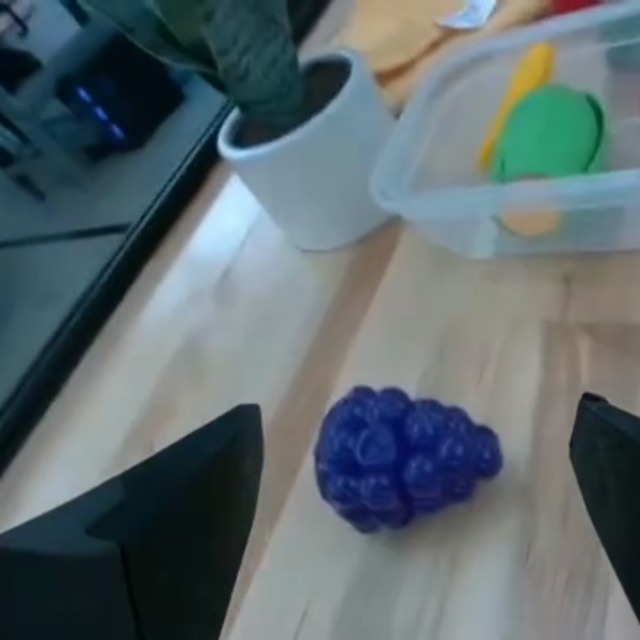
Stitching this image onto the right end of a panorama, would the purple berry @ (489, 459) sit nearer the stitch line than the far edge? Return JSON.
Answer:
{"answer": "no"}
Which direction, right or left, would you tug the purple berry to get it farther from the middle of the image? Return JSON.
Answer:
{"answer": "right"}
